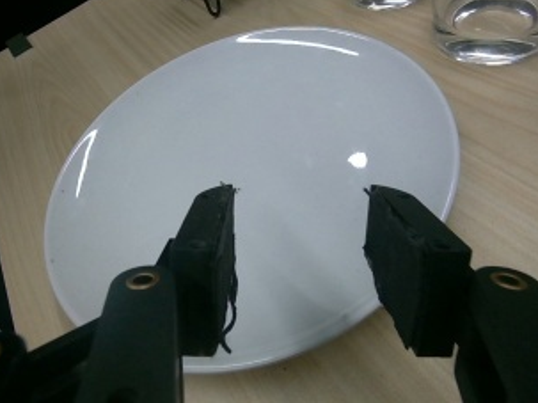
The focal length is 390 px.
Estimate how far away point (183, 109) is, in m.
0.243
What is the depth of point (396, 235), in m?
0.081
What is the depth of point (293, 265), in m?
0.163
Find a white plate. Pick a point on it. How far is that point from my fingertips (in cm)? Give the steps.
Where the fingertips would meet: at (297, 219), depth: about 11.2 cm
White plate: at (295, 114), depth: about 21.8 cm
Forward = object depth - fingertip depth = 21.8 - 11.2 = 10.6 cm
Right of the fingertips: about 0.7 cm
Down from the fingertips: about -5.1 cm
Total distance = sqrt(forward^2 + right^2 + down^2) = sqrt(10.6^2 + 0.7^2 + (-5.1)^2) = 11.8 cm
